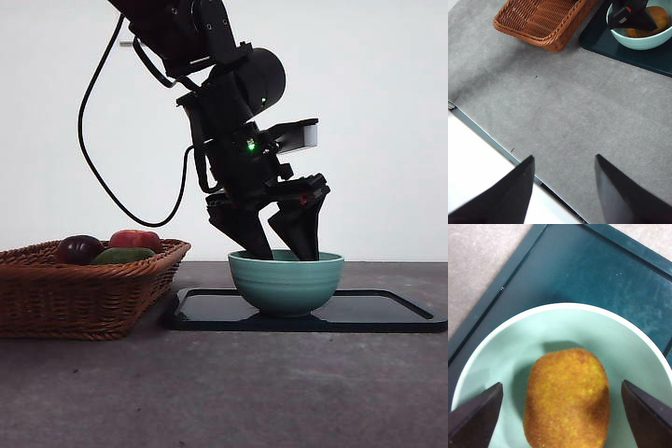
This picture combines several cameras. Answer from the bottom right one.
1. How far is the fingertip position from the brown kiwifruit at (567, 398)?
0.007 meters
